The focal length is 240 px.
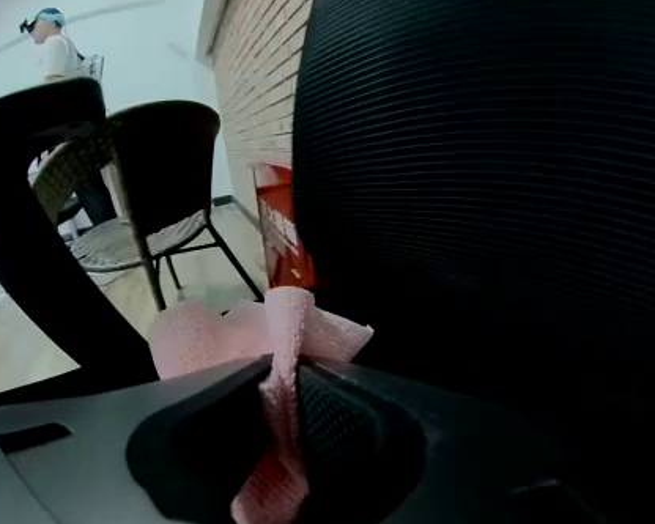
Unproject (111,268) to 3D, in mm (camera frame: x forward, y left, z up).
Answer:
(397, 474, -27)

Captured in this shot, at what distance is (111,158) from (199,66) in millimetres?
2206

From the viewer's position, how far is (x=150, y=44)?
4.169ft

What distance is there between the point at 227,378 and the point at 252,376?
0.01m

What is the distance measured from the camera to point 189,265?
127.1cm

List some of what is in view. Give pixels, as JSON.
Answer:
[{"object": "cloth", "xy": [247, 339]}]

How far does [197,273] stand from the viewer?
120.7 centimetres

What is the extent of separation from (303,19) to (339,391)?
807 millimetres

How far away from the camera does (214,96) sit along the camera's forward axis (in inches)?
67.97

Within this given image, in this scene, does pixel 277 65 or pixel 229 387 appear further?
pixel 277 65

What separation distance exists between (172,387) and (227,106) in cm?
199.8

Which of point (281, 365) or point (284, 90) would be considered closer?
point (281, 365)

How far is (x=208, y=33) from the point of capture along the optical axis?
113.4cm

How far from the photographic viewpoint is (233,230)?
1.72 m

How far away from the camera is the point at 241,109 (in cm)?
118.2

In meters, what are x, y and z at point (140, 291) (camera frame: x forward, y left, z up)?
(0.959, 0.911, -0.174)

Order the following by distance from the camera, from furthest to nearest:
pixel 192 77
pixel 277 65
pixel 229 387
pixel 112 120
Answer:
pixel 192 77 > pixel 277 65 > pixel 112 120 > pixel 229 387

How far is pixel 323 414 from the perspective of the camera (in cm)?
9.0
